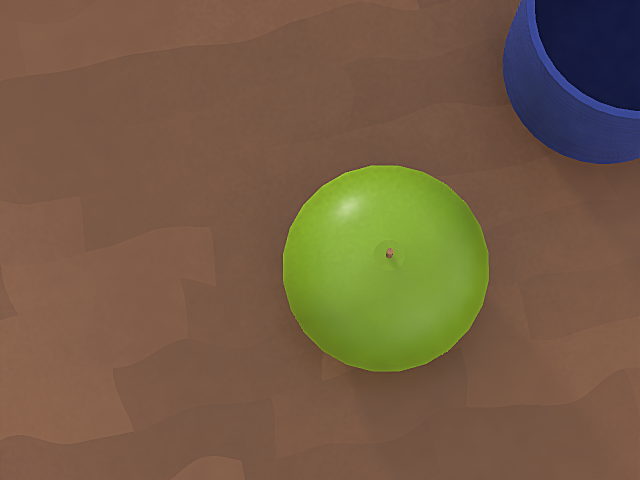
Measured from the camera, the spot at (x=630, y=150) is 73.4 cm away.
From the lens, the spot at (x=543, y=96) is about 70.5 cm away.
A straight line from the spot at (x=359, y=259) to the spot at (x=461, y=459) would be 11.3 cm long.
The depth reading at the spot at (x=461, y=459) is 74.2 cm.
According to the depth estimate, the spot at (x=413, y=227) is 68.2 cm from the camera.
